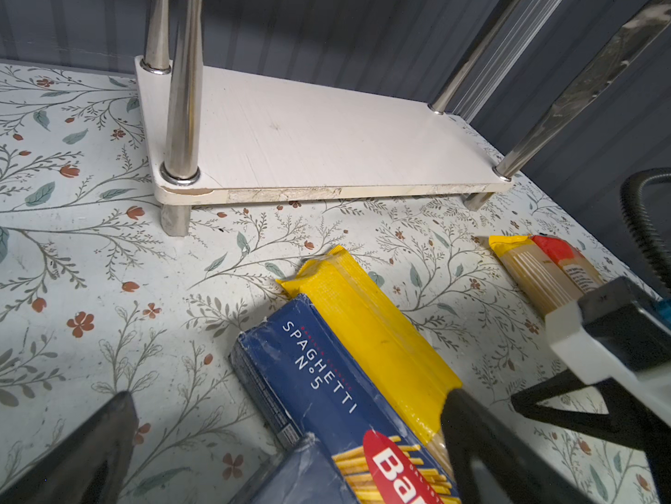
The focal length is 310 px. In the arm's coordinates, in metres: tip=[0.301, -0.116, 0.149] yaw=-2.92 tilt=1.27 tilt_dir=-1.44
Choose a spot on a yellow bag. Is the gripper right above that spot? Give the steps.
Yellow bag: at (410, 374)
Spot straight below the gripper: (220, 488)
Gap right in the picture: about 0.134 m
Gap up in the picture: about 0.067 m
Picture right, in the arm's axes = (cos(yaw), sin(yaw)) = (cos(-2.92), sin(-2.92)) = (-0.976, -0.220)
Picture up, in the arm's axes = (-sin(yaw), cos(yaw)) = (0.220, -0.976)
Move = gap right * picture right + gap up * picture up = 0.134 * (-0.976, -0.220) + 0.067 * (0.220, -0.976) = (-0.116, -0.095) m
Goal = tip + move = (0.301, -0.116) + (-0.116, -0.095) = (0.185, -0.211) m
Length of the move = sqrt((-0.116)^2 + (-0.095)^2) = 0.150 m
Lined up (within 0.02 m)? 0.150 >= 0.02, so no
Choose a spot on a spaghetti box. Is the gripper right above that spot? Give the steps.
Spaghetti box: at (311, 389)
Spot straight below the gripper: (220, 488)
Gap right in the picture: about 0.046 m
Gap up in the picture: about 0.043 m
Picture right, in the arm's axes = (cos(yaw), sin(yaw)) = (cos(-2.92), sin(-2.92)) = (-0.976, -0.220)
Picture up, in the arm's axes = (-sin(yaw), cos(yaw)) = (0.220, -0.976)
Move = gap right * picture right + gap up * picture up = 0.046 * (-0.976, -0.220) + 0.043 * (0.220, -0.976) = (-0.035, -0.052) m
Goal = tip + move = (0.301, -0.116) + (-0.035, -0.052) = (0.266, -0.168) m
Length of the move = sqrt((-0.035)^2 + (-0.052)^2) = 0.063 m
Lined up (within 0.02 m)? 0.063 >= 0.02, so no
